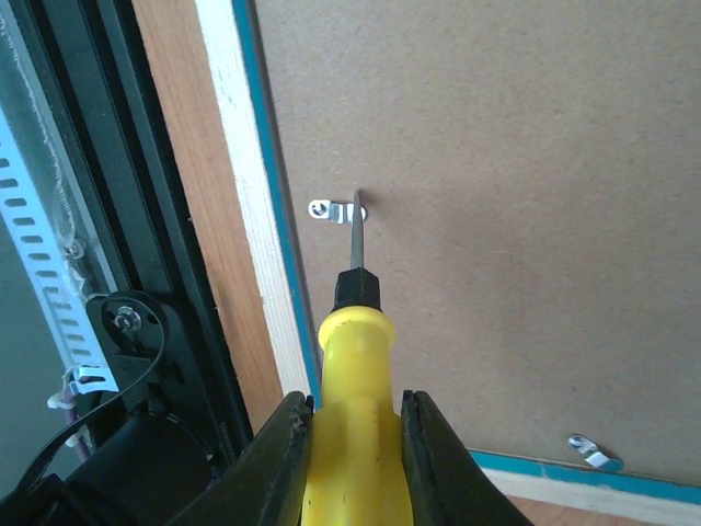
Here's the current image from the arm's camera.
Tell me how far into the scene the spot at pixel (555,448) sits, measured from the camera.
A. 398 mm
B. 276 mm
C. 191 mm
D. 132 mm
C. 191 mm
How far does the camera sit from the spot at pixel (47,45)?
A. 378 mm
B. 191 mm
B. 191 mm
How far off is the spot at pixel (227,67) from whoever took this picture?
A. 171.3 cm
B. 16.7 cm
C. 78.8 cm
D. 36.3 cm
B. 16.7 cm
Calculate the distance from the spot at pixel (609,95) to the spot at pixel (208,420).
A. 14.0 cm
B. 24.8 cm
B. 24.8 cm
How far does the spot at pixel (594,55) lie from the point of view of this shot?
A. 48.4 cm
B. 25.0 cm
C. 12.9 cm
C. 12.9 cm
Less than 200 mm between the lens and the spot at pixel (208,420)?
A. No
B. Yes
A. No
